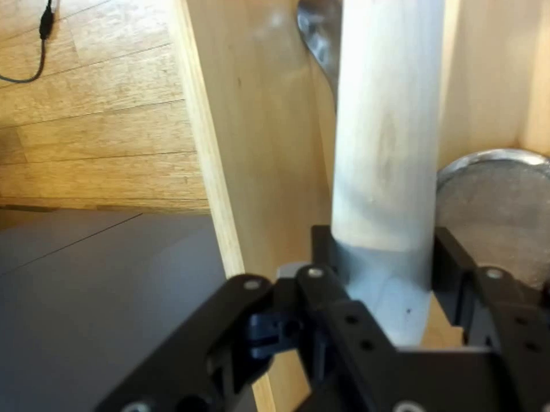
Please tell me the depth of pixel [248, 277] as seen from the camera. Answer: 11.9 centimetres.
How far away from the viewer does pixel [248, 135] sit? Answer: 18.7 centimetres.
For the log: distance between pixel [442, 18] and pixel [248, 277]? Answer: 10.6 centimetres.
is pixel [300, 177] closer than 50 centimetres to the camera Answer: Yes.
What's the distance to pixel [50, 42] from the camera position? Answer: 138.4 centimetres.
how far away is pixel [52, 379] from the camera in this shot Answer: 49.4 centimetres.
